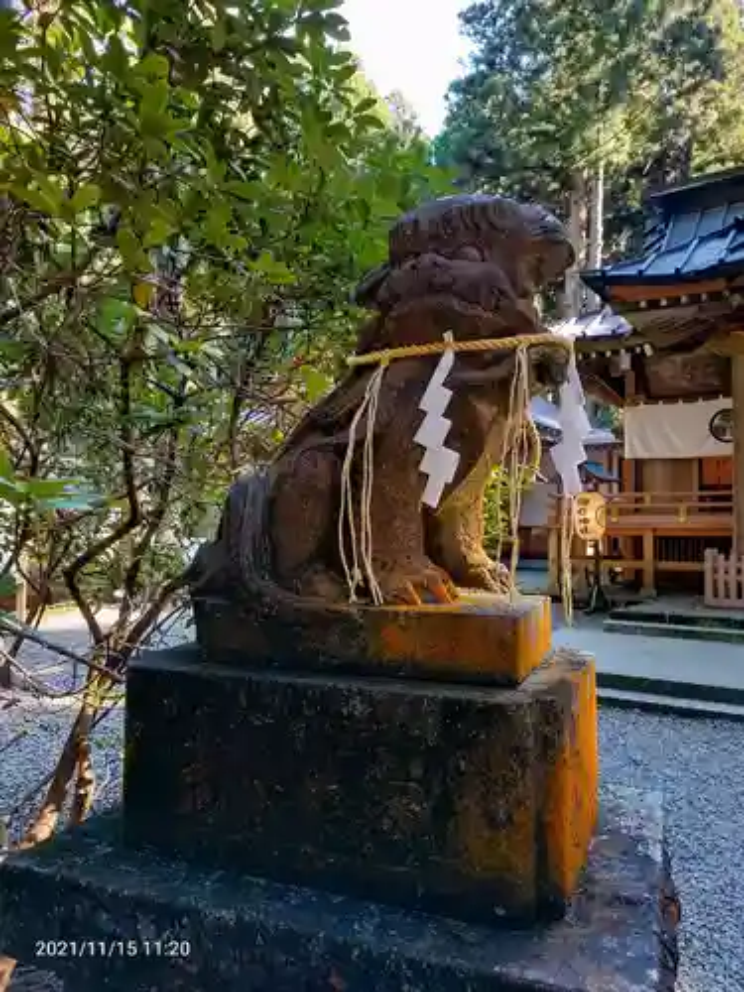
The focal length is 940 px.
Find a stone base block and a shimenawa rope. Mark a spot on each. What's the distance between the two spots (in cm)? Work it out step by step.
Stone base block: at (372, 782), depth ≈ 196.8 cm
Shimenawa rope: at (510, 455), depth ≈ 227.6 cm
Offset across the image ≈ 77.9 cm
Depth offset = 227.6 − 196.8 = 30.8 cm
Total distance = √(offset across the image² + depth offset²) = √(77.9² + 30.8²) = 83.8 cm
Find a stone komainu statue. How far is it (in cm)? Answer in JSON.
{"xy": [411, 308], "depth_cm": 215.5}
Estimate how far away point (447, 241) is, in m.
2.155
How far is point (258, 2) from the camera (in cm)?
228.8
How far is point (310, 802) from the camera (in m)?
2.009
